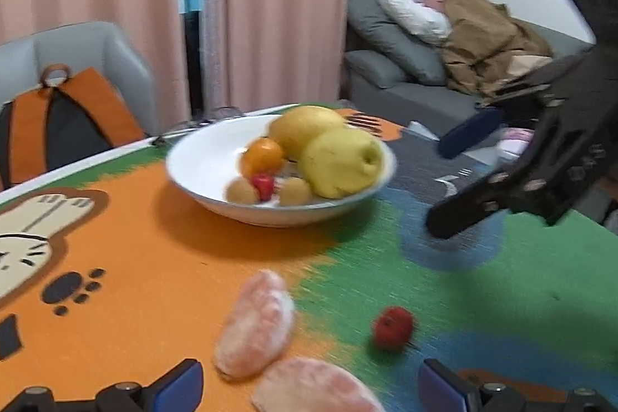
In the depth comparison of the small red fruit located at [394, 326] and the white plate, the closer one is the small red fruit.
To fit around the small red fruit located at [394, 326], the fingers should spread 2.3cm.
